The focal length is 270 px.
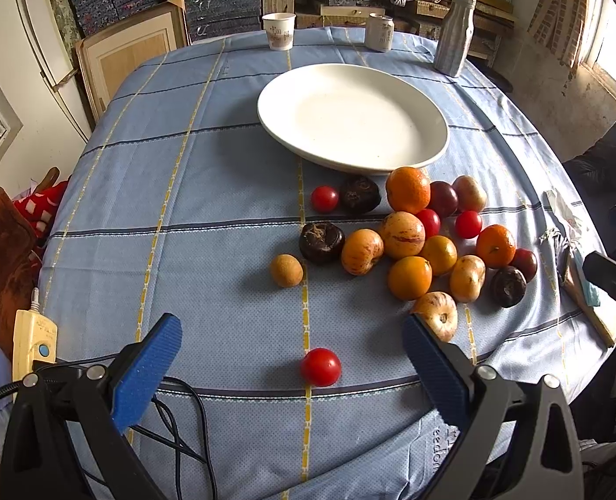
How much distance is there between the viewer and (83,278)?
227 mm

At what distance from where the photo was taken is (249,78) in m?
0.406

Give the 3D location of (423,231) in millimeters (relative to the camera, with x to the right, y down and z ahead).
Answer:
(103, -16, 224)

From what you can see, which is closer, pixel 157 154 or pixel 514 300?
pixel 514 300

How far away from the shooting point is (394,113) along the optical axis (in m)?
0.348

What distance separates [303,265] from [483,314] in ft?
0.626

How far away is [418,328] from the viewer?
9.9 centimetres

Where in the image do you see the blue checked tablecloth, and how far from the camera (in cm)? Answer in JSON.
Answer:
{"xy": [190, 181], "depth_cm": 29.2}

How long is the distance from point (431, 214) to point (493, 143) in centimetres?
25.8

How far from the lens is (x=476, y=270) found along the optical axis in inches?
8.18

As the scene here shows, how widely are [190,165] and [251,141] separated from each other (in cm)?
8.4

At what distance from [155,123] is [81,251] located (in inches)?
9.19

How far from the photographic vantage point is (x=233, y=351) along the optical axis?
210 mm

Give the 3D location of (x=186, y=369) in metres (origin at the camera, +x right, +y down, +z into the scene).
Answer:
(-0.103, 0.104, 0.200)

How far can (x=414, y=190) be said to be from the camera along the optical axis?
8.88 inches

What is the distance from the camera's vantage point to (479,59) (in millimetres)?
1162

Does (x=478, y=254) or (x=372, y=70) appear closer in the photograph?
(x=478, y=254)

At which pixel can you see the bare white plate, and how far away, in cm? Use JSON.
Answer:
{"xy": [352, 115], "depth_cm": 33.9}

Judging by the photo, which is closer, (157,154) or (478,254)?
(478,254)
